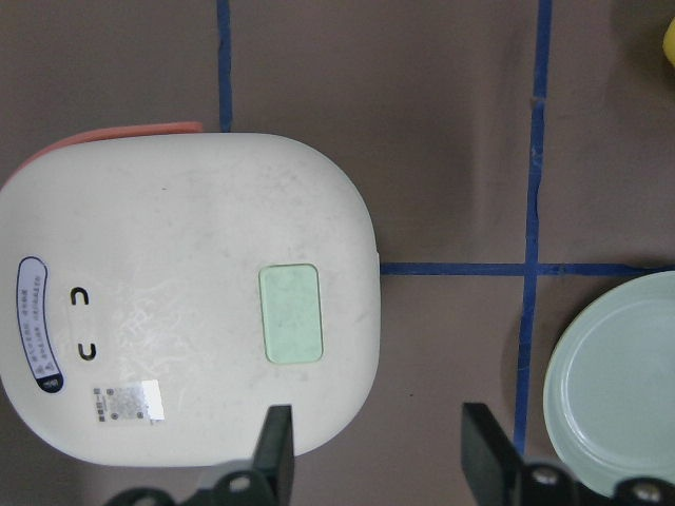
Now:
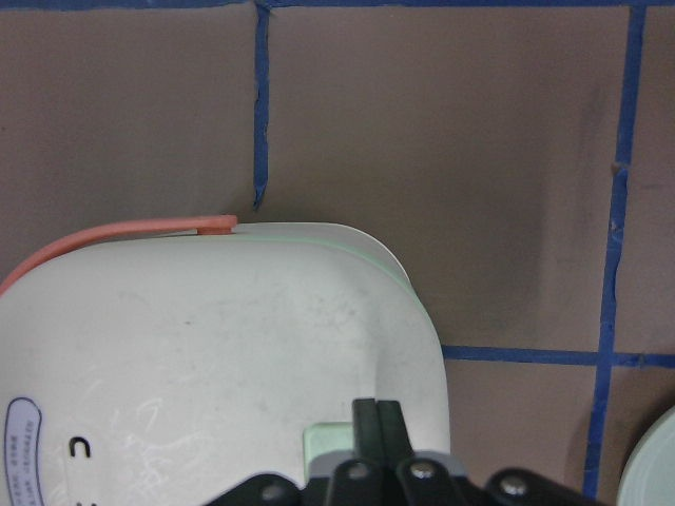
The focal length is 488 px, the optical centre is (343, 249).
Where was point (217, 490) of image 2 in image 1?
[192, 324]
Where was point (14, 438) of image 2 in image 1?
[24, 291]
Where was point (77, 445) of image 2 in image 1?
[77, 294]
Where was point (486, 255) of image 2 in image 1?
[426, 181]
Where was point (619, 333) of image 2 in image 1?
[542, 246]
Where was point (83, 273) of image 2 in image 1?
[78, 155]
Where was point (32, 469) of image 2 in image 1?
[40, 317]
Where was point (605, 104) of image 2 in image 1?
[523, 46]
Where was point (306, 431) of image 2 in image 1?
[261, 272]
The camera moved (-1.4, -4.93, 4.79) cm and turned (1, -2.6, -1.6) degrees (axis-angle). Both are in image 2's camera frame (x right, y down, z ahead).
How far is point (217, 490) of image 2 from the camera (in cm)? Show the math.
Match in image 1: (192, 324)
Lens distortion: small
With the camera's turn undone = (192, 324) rotated by (-1, 2.6, 1.6) degrees = (213, 328)
Parallax in y = 328 - 490 = -162 px
Pixels from centre = 328 - 249 = 79 px
Depth = (focal length · move down - pixels from centre · move ahead) / parallax = (488 · (-4.93) - 79 · 4.79) / (-162) = (-2405.84 - 378.41) / (-162) = -2784.25 / (-162) = 17.2 cm
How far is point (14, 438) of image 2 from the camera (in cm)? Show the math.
Match in image 1: (24, 291)
Lens distortion: small
With the camera's turn undone = (24, 291) rotated by (-1, 2.6, 1.6) degrees = (53, 290)
Parallax in y = 290 - 438 = -148 px
Pixels from centre = 290 - 249 = 41 px
Depth = (focal length · move down - pixels from centre · move ahead) / parallax = (488 · (-4.93) - 41 · 4.79) / (-148) = (-2405.84 - 196.39) / (-148) = -2602.23 / (-148) = 17.6 cm
